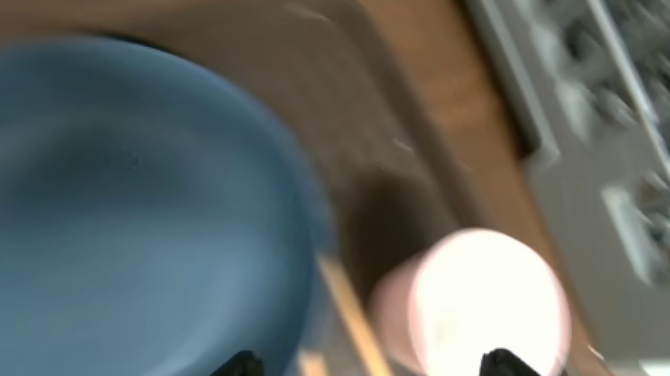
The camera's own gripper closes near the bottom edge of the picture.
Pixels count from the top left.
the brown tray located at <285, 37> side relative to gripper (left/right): left
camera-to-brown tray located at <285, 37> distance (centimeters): 29.2
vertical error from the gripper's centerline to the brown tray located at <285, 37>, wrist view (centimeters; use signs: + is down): -4.2
